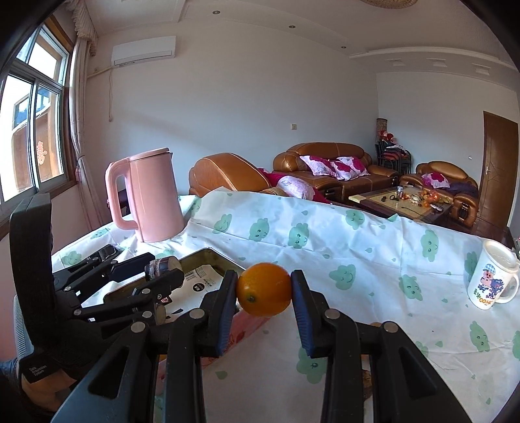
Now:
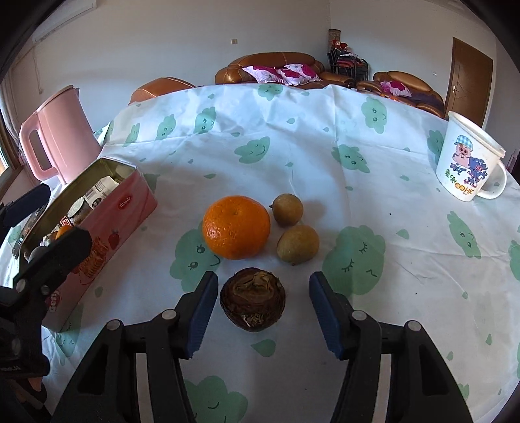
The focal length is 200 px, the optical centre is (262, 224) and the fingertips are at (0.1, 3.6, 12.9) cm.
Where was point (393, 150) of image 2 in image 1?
[439, 276]
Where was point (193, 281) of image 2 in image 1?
[316, 377]
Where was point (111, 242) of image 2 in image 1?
[238, 338]
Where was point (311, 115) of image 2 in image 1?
[385, 246]
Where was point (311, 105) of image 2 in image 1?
[386, 238]
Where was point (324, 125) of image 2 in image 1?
[393, 255]
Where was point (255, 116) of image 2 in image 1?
[341, 241]
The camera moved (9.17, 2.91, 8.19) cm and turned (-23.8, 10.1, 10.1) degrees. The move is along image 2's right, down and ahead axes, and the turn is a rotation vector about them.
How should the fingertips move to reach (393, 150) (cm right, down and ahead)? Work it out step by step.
Same point in image 1: (439, 276)
Lens distortion: too large to triangulate
Depth by eye ≈ 23.4 cm
Right of the camera ≈ 19.3 cm
Down from the camera ≈ -10.9 cm
Offset = (right, down, depth) − fingertips = (19.3, -10.9, 23.4) − (0.1, 3.6, 12.9) = (19.2, -14.5, 10.5) cm
Between the fingers? no
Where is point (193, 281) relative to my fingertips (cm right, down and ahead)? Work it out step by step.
Same point in image 1: (316, 377)
Lens distortion: too large to triangulate
Depth by eye ≈ 13.4 cm
Right of the camera ≈ -4.9 cm
Down from the camera ≈ 4.1 cm
Offset = (right, down, depth) − fingertips = (-4.9, 4.1, 13.4) − (0.1, 3.6, 12.9) = (-5.0, 0.5, 0.5) cm
Between the fingers? no
